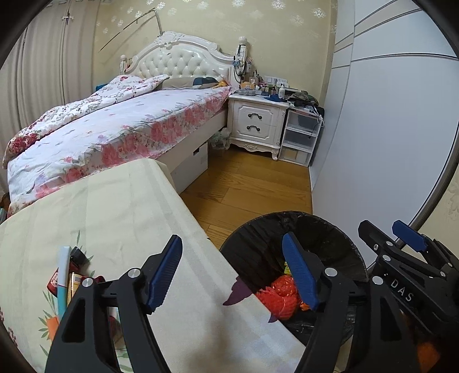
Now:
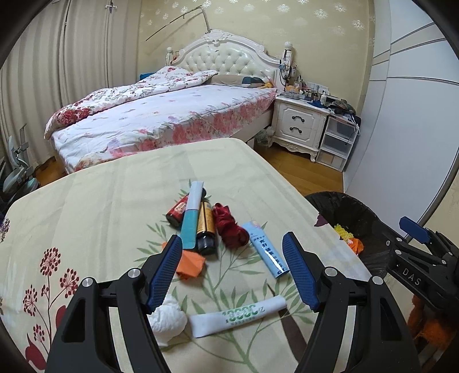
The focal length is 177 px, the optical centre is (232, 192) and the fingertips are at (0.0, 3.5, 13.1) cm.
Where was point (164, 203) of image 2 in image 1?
[52, 266]
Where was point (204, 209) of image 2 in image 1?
[71, 285]
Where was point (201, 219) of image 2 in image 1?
[69, 299]
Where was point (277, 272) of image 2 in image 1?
out of view
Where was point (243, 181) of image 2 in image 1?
[131, 230]
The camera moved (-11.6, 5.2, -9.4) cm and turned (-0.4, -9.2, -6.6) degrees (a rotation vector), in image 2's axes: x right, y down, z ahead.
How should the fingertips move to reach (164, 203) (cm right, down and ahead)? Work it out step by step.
In image 1: (52, 266)
Lens distortion: too large to triangulate
Depth by eye ~ 25.3 cm
Right of the camera ~ -10.2 cm
Down from the camera ~ 1.6 cm
From the fingertips = (right, down, depth) - fingertips = (-10.2, 1.6, 25.3) - (0.0, 3.5, 13.1) = (-10.2, -1.9, 12.2) cm
Would closing now pinch that exact spot? no
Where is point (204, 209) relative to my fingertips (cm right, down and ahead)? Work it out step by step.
In image 1: (71, 285)
Lens distortion: too large to triangulate
Depth by eye ~ 21.9 cm
Right of the camera = (x - centre x) * depth / focal length = (204 - 232) * 21.9 / 177 = -3.5 cm
Down from the camera = (y - centre y) * depth / focal length = (209 - 192) * 21.9 / 177 = 2.1 cm
From the fingertips = (right, down, depth) - fingertips = (-3.5, 2.1, 21.9) - (0.0, 3.5, 13.1) = (-3.5, -1.4, 8.8) cm
Would closing now pinch that exact spot? no
